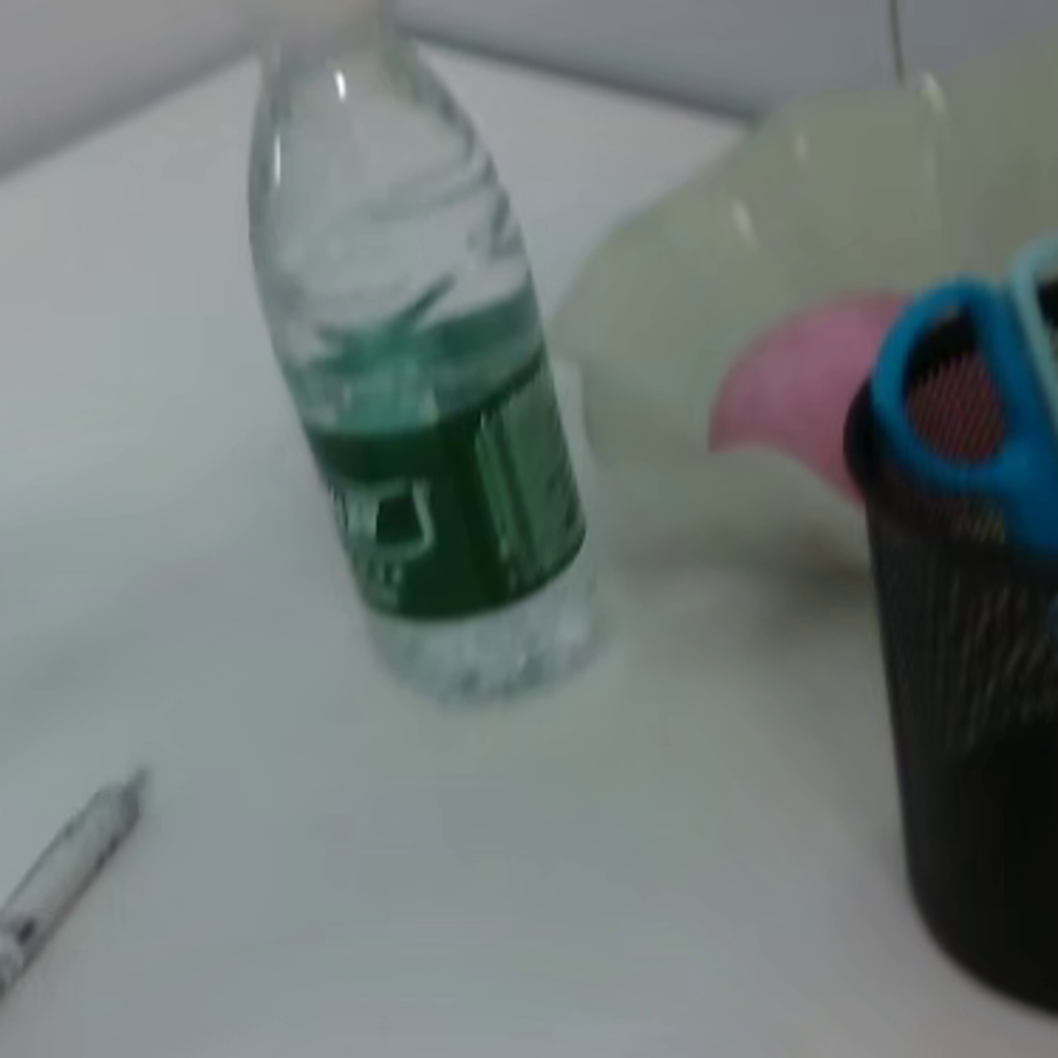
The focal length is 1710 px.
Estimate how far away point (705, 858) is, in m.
0.367
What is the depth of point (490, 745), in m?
0.416
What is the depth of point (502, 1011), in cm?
34.9
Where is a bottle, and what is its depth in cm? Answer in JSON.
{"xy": [439, 425], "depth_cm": 37.5}
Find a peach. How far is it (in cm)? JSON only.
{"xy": [799, 397], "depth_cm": 39.5}
